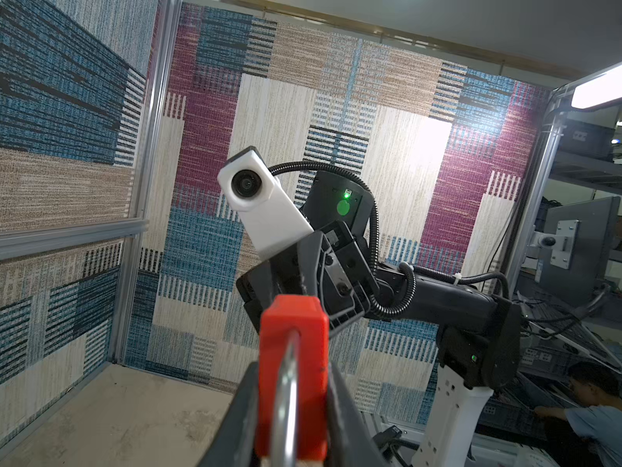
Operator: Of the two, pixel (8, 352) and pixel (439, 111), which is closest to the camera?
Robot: Pixel (8, 352)
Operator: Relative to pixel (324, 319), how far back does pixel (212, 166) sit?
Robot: Approximately 61.1 cm
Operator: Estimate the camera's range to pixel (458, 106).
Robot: Approximately 69.9 cm
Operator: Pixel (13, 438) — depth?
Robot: Approximately 46.1 cm
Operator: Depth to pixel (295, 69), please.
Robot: Approximately 66.3 cm
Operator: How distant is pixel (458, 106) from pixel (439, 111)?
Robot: Approximately 5.1 cm
